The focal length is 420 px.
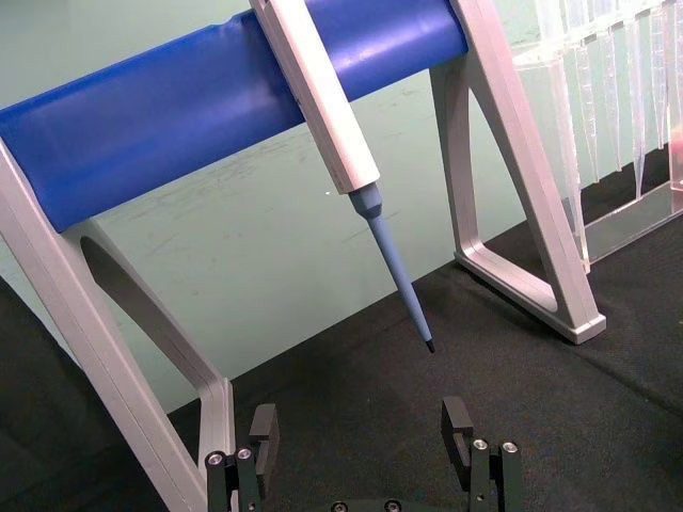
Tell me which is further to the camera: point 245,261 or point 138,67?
point 245,261

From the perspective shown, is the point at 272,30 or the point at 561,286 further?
the point at 561,286

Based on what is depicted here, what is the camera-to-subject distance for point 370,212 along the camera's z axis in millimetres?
241

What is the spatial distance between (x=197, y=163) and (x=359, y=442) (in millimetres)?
212

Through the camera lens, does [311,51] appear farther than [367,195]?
No

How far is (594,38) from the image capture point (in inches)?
12.20

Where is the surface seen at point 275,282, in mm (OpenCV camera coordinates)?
(-115, 55, 717)

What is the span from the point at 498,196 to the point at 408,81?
11.70 inches

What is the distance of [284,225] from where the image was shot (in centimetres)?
69.2

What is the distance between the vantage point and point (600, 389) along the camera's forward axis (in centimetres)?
26.0

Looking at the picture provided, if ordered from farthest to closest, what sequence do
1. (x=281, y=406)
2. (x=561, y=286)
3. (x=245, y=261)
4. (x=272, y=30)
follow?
(x=245, y=261) > (x=281, y=406) > (x=561, y=286) > (x=272, y=30)

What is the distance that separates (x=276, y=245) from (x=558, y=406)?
51.2 cm

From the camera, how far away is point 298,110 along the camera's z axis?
0.242 metres

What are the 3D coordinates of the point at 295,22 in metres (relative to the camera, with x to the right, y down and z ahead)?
(-0.024, -0.115, 0.211)

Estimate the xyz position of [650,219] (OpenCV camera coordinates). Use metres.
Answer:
(0.272, -0.027, 0.368)

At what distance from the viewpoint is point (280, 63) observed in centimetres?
22.1

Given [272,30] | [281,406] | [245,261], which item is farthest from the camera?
[245,261]

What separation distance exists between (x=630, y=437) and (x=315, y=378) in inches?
9.00

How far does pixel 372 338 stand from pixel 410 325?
0.036 meters

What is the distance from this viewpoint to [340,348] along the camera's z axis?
1.277 ft

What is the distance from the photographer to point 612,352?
0.280m

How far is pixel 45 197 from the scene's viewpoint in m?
0.231
